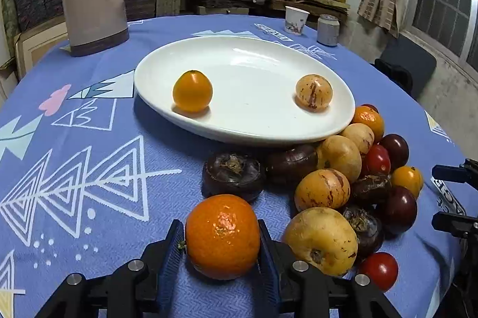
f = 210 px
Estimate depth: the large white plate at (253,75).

Estimated at 26.7 centimetres.

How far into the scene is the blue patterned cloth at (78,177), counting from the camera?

15.4 centimetres, roughly.

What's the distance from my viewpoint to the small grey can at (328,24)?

I'd say 42.5 centimetres.

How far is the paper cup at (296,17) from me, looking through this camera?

About 46.3 centimetres.

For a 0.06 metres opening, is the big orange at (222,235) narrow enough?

yep

